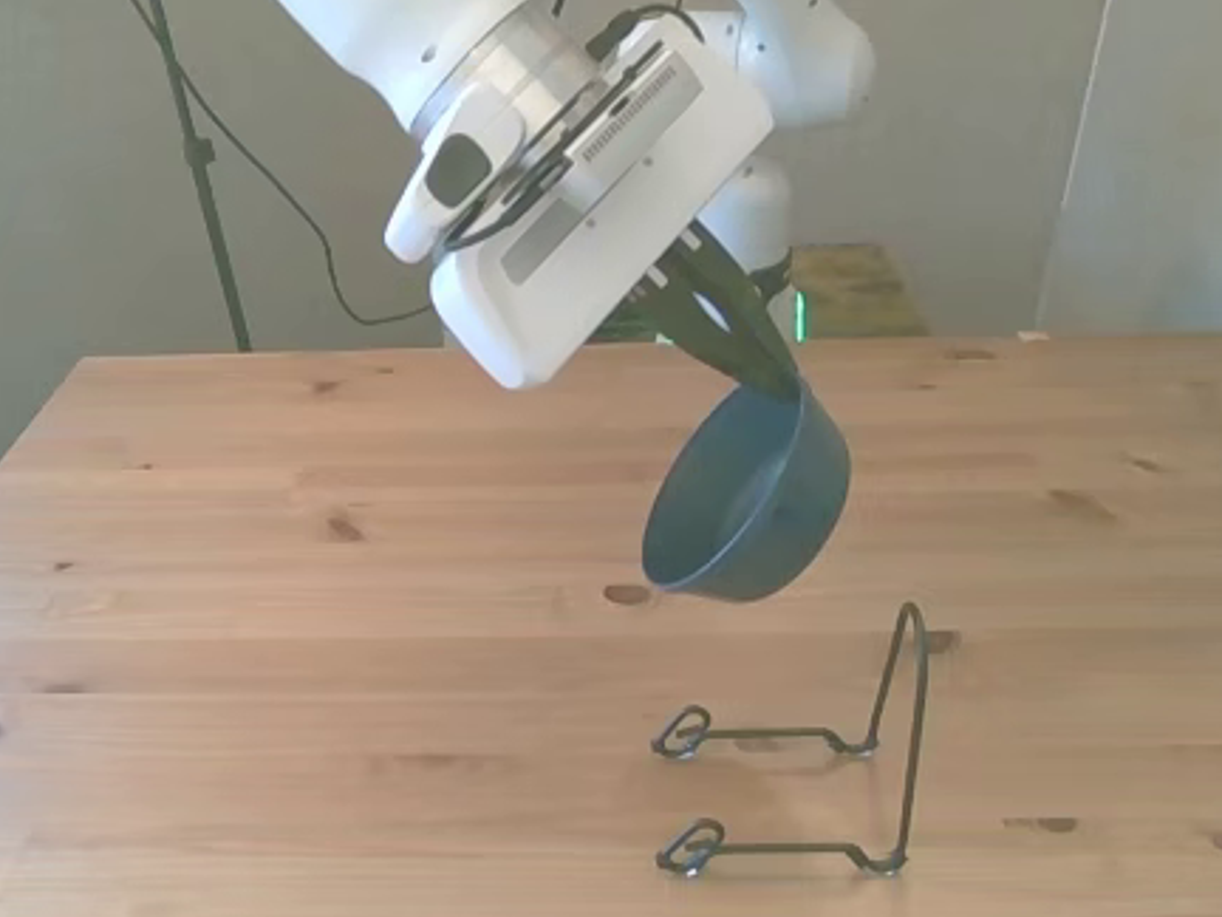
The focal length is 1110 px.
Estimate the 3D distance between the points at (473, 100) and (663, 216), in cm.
10.7
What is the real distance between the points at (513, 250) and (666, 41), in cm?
13.6
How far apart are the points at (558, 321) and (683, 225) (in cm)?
8.7
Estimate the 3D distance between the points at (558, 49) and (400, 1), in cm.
7.2
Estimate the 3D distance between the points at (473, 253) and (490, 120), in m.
0.06
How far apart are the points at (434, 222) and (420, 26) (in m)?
0.09
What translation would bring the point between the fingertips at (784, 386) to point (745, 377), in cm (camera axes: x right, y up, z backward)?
-2.1, 0.4, 0.3
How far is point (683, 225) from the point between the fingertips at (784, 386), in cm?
9.7
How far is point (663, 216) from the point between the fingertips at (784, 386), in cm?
10.8
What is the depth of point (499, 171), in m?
0.49
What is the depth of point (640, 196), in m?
0.53
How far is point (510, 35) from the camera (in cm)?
48.8
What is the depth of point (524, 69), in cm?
48.8
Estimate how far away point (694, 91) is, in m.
0.55
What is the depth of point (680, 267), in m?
0.54
